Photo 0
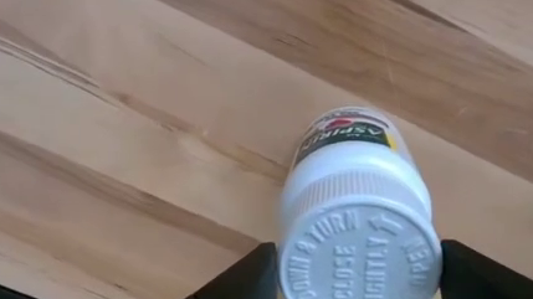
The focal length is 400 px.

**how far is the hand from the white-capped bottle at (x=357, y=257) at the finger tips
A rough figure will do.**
1 cm

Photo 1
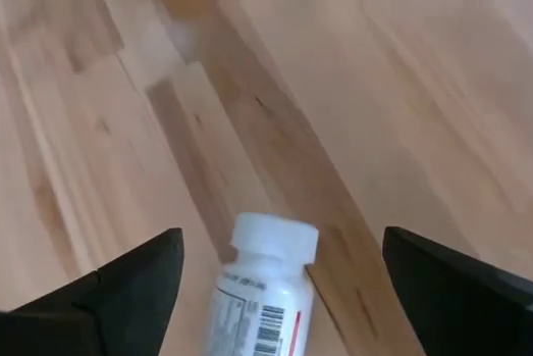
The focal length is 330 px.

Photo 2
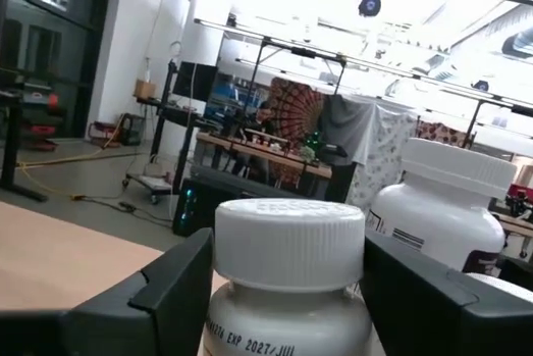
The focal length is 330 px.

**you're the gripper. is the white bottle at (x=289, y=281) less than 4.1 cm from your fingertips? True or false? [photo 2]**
True

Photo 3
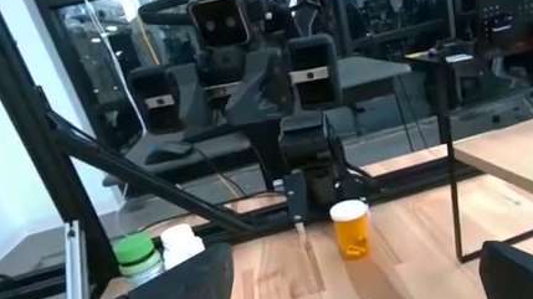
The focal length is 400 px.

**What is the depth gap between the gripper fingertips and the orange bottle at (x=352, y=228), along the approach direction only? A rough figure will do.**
36 cm

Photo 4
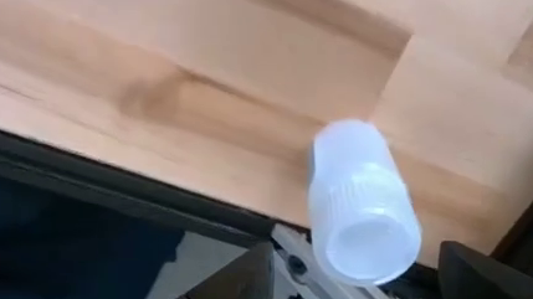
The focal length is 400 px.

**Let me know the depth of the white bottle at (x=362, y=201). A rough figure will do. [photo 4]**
12 cm

